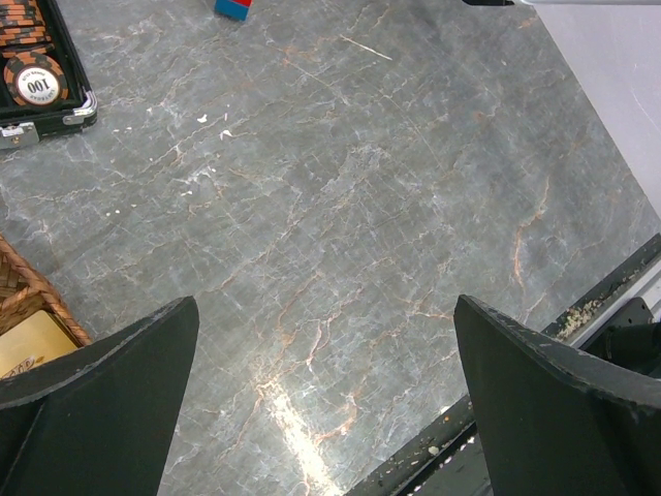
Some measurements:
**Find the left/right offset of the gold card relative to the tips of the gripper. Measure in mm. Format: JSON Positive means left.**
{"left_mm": 189}

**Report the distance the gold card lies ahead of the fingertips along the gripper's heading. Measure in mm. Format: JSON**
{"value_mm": 58}

